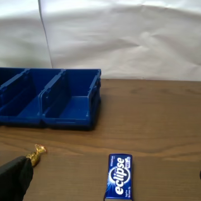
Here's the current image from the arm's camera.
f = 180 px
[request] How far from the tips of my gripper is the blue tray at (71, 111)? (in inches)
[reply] 14.5 inches
